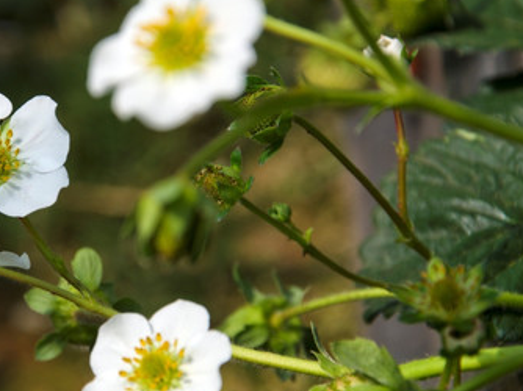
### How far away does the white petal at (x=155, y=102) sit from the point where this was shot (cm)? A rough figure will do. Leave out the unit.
25

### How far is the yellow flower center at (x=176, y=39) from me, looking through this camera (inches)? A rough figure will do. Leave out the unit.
10

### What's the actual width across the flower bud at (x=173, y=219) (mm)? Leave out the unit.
13

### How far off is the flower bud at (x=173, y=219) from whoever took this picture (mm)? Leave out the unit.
245

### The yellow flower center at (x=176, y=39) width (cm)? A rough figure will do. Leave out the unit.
1

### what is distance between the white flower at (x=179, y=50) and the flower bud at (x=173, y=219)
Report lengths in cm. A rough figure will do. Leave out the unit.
3

